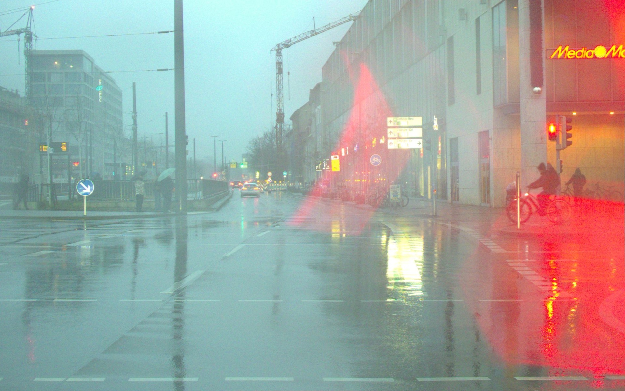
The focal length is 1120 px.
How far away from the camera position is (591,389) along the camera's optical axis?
7.88 meters

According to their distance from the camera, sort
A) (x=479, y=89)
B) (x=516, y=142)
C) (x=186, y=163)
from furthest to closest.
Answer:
(x=479, y=89)
(x=516, y=142)
(x=186, y=163)

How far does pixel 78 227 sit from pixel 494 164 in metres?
24.5

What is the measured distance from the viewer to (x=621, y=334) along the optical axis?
35.6 ft

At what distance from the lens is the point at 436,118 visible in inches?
2230

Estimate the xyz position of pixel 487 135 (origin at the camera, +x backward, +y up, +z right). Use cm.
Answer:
(-5439, 269, 861)

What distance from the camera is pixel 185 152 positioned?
45601 mm

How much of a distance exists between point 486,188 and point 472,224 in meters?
2.51

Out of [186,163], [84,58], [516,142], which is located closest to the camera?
[84,58]

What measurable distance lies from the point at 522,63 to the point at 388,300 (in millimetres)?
14698

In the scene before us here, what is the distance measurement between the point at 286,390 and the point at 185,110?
38.5m

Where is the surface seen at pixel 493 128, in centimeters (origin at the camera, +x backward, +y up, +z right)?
(-5303, 297, 868)

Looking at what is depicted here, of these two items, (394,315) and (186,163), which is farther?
(394,315)

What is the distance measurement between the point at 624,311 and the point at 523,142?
39.4m

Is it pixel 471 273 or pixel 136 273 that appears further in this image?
pixel 471 273

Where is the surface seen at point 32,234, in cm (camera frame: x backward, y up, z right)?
(-3887, -147, -968)

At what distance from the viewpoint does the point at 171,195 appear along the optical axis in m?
48.3

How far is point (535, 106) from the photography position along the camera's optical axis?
45.0m

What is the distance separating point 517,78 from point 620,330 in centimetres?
3820

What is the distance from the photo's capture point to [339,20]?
56.4m

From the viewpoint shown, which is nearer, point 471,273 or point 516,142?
point 516,142

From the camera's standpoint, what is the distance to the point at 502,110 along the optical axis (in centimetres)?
5098

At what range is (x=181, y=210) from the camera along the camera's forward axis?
4743 centimetres
